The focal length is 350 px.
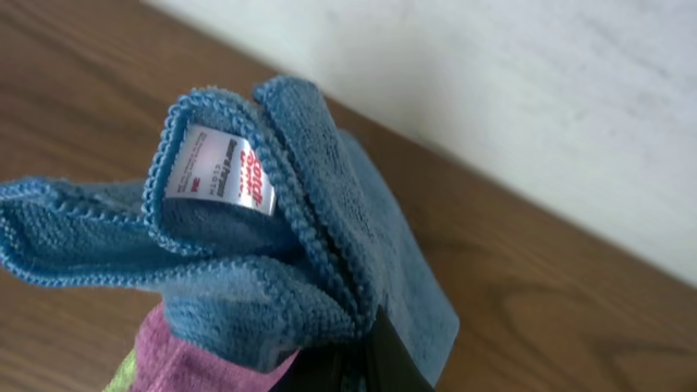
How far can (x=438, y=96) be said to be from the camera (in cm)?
31.8

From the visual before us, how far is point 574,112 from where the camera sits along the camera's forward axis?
293 mm

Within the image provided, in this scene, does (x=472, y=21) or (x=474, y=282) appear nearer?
(x=472, y=21)

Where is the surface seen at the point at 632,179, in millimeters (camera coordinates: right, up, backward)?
(256, 16, -318)

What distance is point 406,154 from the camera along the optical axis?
12.78 inches

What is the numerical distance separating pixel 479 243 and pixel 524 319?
0.239 feet

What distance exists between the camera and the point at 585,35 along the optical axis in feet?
0.832

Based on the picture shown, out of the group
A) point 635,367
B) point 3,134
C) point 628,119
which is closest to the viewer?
point 3,134

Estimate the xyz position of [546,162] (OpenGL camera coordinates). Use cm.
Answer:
(18.4, 3.2, -33.1)

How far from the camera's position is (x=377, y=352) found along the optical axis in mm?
67

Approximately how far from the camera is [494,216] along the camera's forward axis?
32.6 centimetres

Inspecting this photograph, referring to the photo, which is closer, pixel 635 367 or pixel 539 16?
pixel 539 16

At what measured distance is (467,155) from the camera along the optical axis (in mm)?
338

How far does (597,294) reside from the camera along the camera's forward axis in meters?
0.324

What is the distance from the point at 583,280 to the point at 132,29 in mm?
461

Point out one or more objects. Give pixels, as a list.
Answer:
- blue cloth (272, 250)

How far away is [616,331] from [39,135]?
50.0 cm

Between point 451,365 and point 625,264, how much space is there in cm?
21.5
